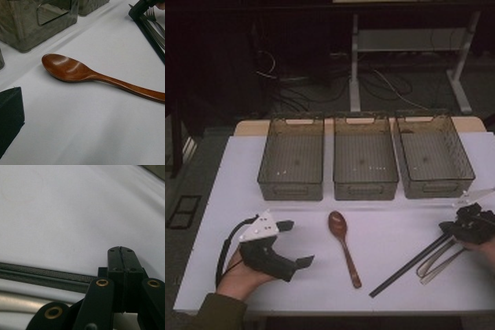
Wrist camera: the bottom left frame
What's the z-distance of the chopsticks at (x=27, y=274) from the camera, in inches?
4.7 in from the camera.
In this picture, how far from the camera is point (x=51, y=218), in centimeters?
13.3 cm.
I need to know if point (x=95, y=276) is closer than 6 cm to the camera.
No
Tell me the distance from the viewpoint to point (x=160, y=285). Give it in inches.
Roughly 2.4 in.
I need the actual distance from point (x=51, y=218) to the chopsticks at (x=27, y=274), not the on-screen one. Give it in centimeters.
Close to 4.9 cm.
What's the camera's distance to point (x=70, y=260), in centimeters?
The depth is 11.8 cm.
